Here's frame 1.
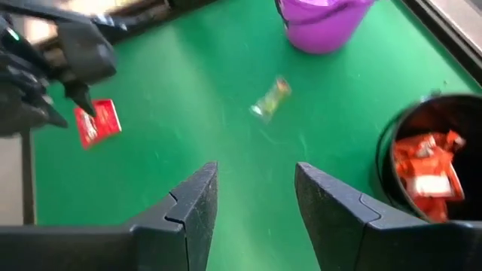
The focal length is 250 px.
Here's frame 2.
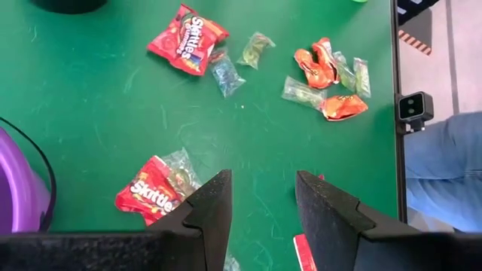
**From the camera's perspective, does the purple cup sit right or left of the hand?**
left

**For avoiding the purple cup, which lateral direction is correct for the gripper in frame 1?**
left

